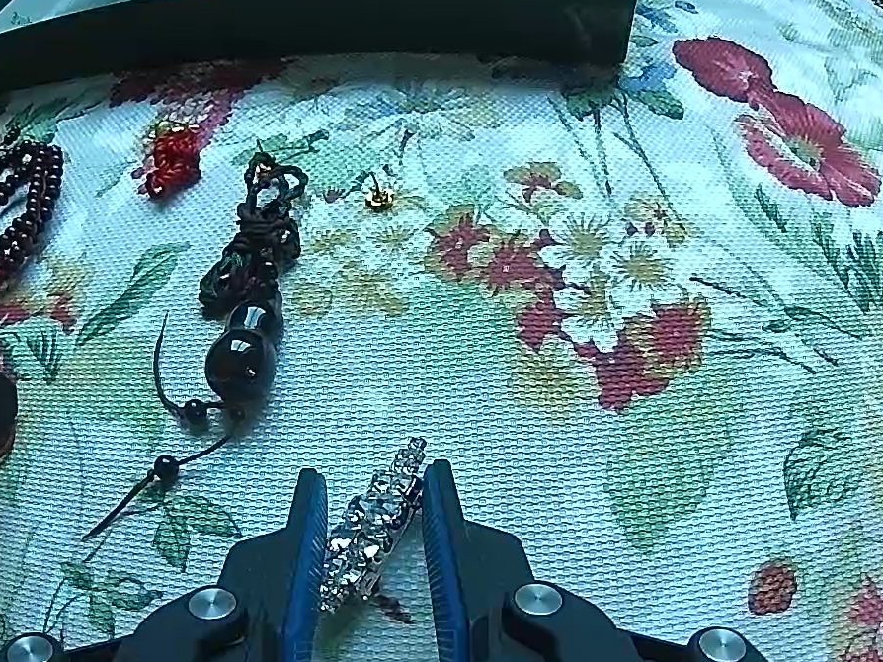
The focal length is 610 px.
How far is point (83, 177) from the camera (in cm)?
20.4
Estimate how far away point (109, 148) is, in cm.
21.1
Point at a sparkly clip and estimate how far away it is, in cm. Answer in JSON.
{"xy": [371, 532], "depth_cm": 12.0}
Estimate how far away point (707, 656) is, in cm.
6.3
